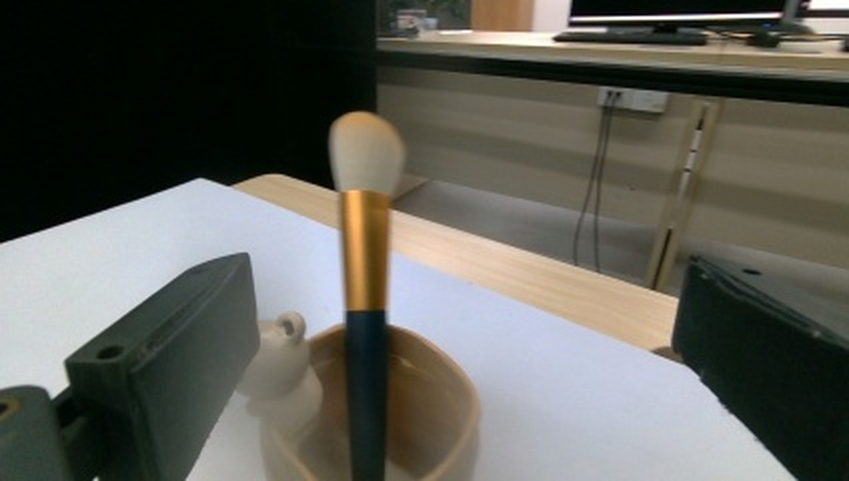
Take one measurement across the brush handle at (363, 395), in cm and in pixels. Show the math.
Real size ≈ 1.2 cm
Endpoints: (349, 395), (385, 395)
Size in pixels = 385 - 349 = 36 px
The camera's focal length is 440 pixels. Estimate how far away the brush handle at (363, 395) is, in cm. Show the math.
Depth = focal length · real size / size in pixels = 440 · 1.2 / 36 = 14.7 cm
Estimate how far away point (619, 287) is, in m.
0.356
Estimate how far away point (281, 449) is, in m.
0.128
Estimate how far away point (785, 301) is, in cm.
6.9
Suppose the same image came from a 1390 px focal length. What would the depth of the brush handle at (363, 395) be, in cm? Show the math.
Depth = focal length · real size / size in pixels = 1390 · 1.2 / 36 = 46.3 cm
